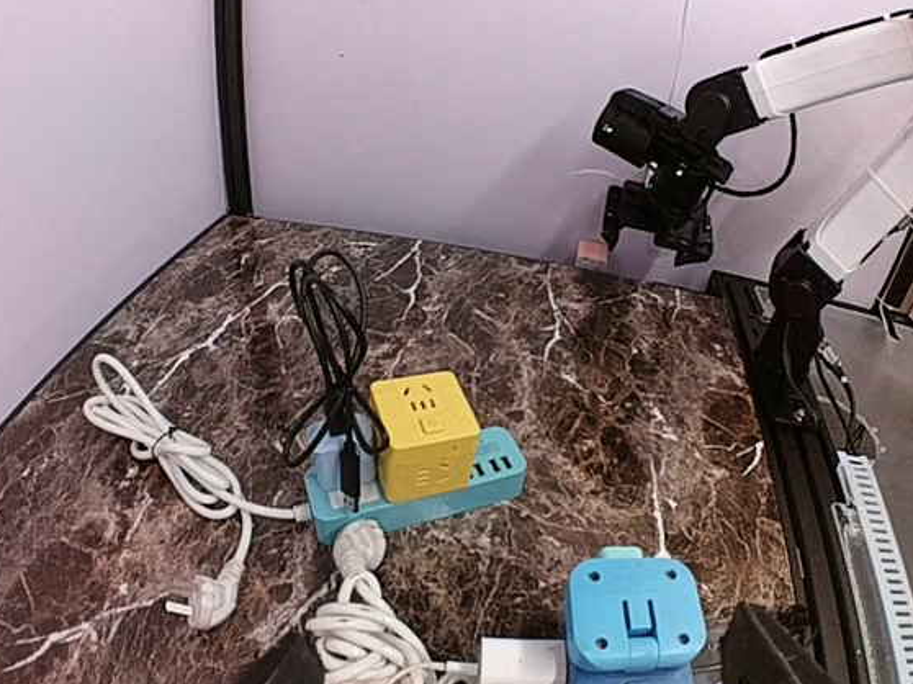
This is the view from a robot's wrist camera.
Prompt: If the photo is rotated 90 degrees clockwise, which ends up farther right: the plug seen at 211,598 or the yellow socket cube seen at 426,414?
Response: The yellow socket cube.

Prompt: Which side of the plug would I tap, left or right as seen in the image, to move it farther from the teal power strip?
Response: Right.

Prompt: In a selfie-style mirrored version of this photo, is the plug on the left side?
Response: No.

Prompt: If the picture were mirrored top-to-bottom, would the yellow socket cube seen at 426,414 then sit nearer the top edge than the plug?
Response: No.

